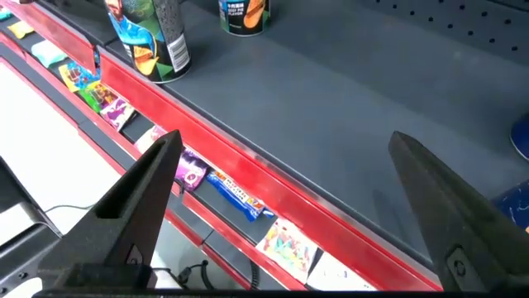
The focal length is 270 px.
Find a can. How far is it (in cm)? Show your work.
Position in the image: (145, 20)
Edges: (123, 43), (183, 31)
Apparent span = √((183 − 123)² + (43 − 31)²) = 61 px
Actual span ≈ 5.6 cm
Depth = focal length × actual span ÷ apparent span = 270 × 5.6 ÷ 61 = 24.8 cm
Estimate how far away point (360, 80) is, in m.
0.31
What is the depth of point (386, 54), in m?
0.34
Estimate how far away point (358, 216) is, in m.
0.22
